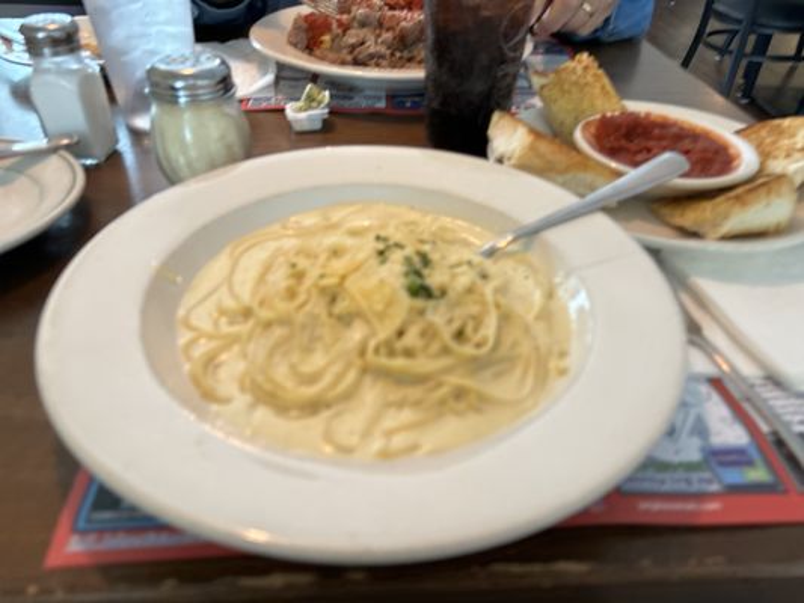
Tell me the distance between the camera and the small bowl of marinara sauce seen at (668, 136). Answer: 53.0 cm
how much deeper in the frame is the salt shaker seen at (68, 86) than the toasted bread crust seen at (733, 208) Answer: 7.7 cm
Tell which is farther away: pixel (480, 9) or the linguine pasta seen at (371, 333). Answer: pixel (480, 9)
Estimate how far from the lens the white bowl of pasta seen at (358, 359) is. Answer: 39.2 cm
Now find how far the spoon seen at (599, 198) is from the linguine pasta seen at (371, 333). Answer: 14.2 cm
